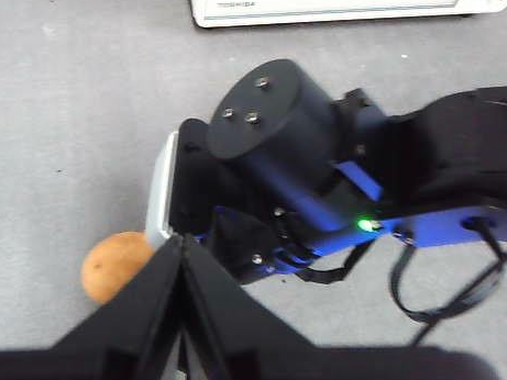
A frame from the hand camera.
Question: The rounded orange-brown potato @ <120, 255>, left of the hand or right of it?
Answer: Confirmed: left.

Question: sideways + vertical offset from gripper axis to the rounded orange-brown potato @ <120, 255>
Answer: Go 5.0cm to the left and 14.8cm down.

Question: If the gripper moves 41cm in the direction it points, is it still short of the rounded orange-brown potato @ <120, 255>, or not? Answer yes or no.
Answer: no

